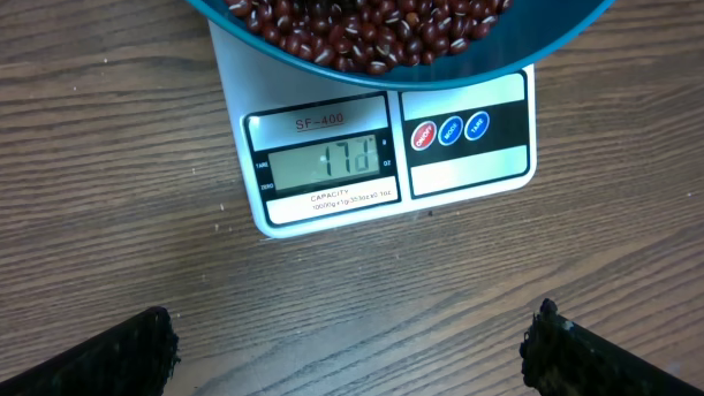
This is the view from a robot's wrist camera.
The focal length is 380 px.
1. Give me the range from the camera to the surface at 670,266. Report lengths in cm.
I'd say 24.1 centimeters.
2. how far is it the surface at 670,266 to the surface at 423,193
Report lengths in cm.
It's about 18.5 centimeters.
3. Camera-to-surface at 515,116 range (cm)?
Roughly 19.3 centimeters.
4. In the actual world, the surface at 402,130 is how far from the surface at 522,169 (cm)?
I'd say 7.1 centimeters.
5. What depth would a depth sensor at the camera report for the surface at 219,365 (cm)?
It's about 20.6 centimeters away.
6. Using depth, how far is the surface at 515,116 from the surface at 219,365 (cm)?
20.8 centimeters or so.
